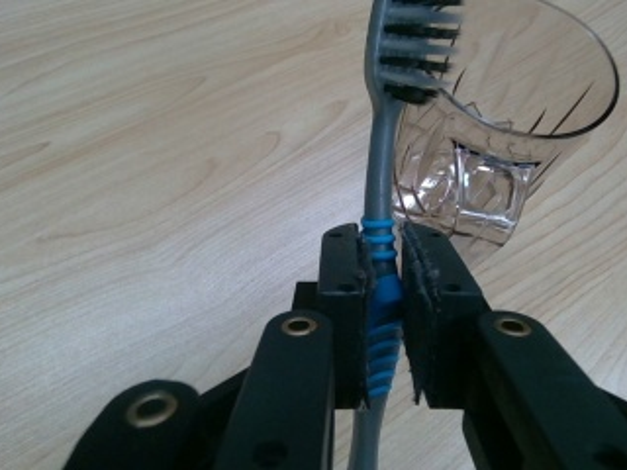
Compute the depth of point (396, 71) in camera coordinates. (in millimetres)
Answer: 82 millimetres.
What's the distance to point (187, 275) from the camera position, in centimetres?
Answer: 21.9 centimetres.
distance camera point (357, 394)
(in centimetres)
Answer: 8.2 centimetres.
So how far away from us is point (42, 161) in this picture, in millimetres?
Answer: 244 millimetres.
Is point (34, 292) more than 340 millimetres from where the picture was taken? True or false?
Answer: False.
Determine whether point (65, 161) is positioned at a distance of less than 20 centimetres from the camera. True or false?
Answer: False.
